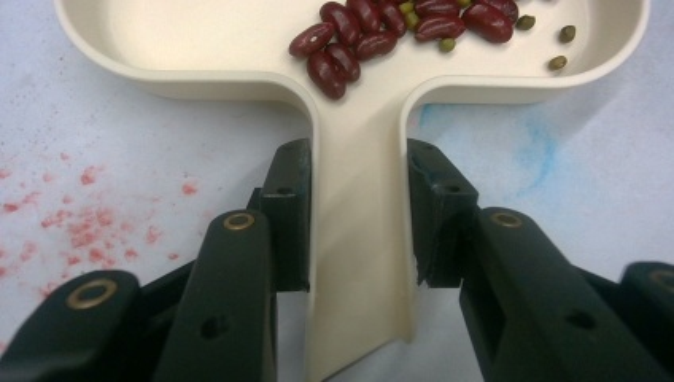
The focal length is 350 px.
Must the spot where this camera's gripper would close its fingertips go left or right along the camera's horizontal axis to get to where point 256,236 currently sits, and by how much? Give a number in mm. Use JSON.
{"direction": "left", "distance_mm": 19}

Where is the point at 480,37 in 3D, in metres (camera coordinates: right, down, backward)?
(0.046, -0.049, -0.110)

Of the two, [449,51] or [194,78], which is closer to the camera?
[194,78]

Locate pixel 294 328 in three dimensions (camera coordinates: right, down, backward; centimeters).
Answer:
(-1.2, 3.9, -9.7)

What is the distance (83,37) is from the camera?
3.60 inches

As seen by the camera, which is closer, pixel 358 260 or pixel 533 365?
pixel 533 365

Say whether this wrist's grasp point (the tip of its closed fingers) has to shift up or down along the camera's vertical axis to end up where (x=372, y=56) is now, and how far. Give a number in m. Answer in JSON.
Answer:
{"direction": "up", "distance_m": 0.037}

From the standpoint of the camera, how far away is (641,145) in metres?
0.114

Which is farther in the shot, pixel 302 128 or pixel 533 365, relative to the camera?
pixel 302 128

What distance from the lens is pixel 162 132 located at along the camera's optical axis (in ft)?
0.370

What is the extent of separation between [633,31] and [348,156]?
0.084 m

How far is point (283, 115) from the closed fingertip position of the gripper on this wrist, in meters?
0.029

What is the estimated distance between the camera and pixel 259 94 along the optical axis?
0.097 m

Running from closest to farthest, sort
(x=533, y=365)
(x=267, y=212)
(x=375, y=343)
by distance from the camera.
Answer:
1. (x=533, y=365)
2. (x=267, y=212)
3. (x=375, y=343)

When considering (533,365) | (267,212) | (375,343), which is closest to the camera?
(533,365)

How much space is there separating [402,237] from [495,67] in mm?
62

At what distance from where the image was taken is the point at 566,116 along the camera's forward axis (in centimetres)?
11.6

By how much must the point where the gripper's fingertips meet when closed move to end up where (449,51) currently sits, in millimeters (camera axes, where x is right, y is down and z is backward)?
(31, -39, -1)

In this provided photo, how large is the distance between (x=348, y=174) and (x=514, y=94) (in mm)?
52

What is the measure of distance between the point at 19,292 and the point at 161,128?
6.5 centimetres

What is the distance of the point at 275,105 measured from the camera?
0.109 m

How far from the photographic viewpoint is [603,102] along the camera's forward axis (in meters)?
0.117

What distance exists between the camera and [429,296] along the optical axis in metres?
0.097

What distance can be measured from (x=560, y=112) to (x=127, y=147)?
0.473 ft

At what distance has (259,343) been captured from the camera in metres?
0.043

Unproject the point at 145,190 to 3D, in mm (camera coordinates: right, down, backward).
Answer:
(-61, 0, -110)

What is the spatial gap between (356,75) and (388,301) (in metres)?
0.066
